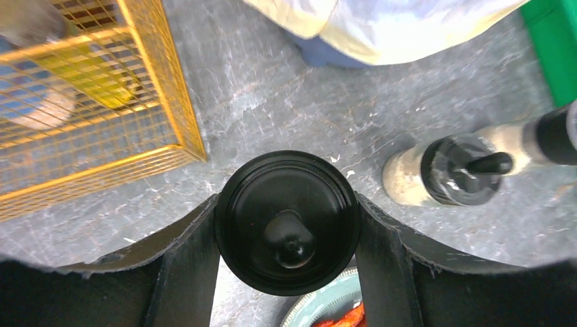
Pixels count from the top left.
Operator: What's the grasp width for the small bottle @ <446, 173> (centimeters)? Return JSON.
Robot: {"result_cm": 5.7}
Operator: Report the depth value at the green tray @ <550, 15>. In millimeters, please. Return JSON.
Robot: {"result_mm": 352}
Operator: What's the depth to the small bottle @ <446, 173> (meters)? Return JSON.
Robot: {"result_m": 0.237}
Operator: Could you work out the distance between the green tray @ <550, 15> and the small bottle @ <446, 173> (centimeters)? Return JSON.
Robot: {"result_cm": 28.8}
